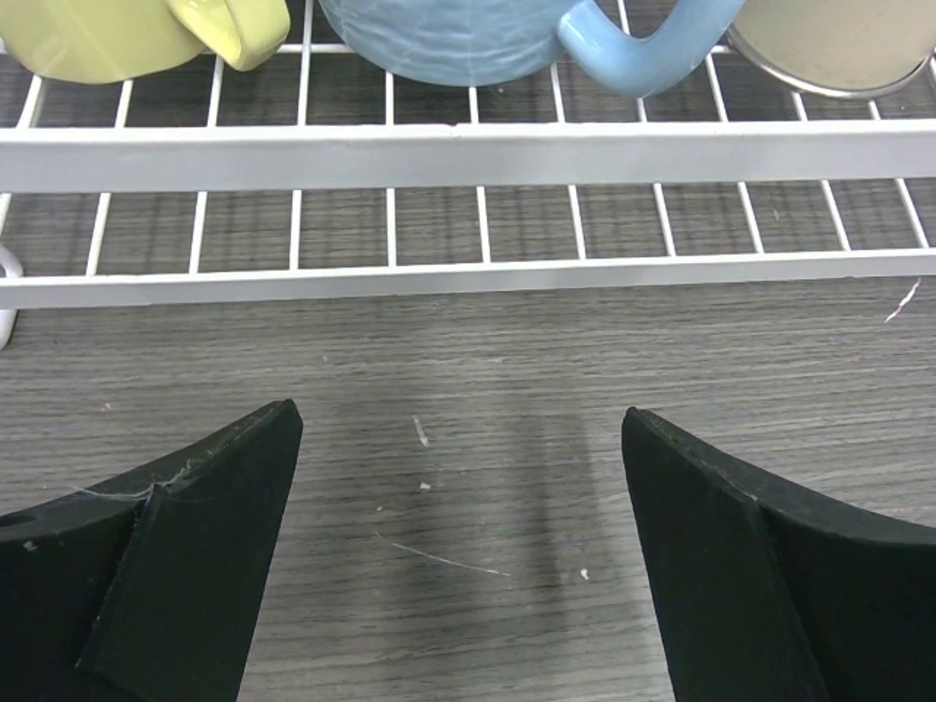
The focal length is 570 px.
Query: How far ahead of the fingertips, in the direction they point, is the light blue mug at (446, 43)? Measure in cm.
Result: It's 8.7 centimetres.
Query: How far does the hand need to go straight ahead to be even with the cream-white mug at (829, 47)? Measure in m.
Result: Around 0.100 metres forward.
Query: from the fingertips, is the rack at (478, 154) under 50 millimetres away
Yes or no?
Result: No.
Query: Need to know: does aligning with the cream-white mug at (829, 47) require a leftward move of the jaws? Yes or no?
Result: No.
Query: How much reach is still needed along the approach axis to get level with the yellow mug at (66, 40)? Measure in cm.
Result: Estimated 8.3 centimetres.
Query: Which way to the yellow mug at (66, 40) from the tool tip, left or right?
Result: Pretty sure it's left.
